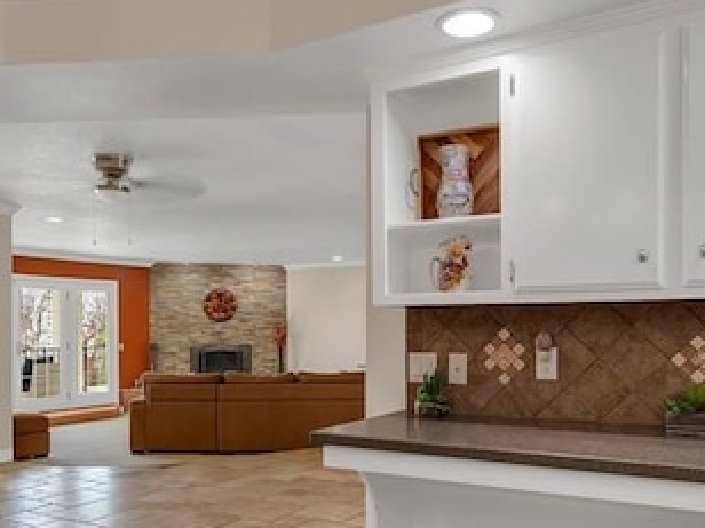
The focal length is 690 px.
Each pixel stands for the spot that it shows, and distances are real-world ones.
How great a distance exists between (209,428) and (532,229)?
561 cm

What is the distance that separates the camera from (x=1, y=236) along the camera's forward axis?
670cm

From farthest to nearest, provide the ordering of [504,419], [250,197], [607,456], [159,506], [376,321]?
[250,197], [159,506], [376,321], [504,419], [607,456]

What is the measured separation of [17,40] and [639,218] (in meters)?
2.22

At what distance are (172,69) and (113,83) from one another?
0.97 ft

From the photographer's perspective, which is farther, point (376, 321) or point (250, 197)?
point (250, 197)

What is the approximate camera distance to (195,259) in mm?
11470

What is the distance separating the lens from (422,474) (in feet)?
6.79

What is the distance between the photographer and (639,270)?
2108 millimetres

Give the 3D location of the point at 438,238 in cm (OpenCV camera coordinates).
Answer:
(34, -9, 276)

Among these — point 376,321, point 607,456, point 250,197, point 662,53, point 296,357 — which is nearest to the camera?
point 607,456

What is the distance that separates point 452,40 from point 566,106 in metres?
0.45

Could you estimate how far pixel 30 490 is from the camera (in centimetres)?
544

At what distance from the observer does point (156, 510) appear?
15.7ft

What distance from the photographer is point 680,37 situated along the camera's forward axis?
2.11m

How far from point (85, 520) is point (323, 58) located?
360cm

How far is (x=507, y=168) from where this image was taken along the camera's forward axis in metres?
2.36

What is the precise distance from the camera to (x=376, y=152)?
265 centimetres

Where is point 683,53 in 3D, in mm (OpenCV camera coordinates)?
(967, -607, 2099)

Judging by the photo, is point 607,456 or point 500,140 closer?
point 607,456

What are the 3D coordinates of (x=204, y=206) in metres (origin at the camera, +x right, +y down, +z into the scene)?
(-1.48, -0.55, 6.99)

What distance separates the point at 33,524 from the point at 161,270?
7.50m

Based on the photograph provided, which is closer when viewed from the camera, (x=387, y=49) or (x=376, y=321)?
(x=387, y=49)
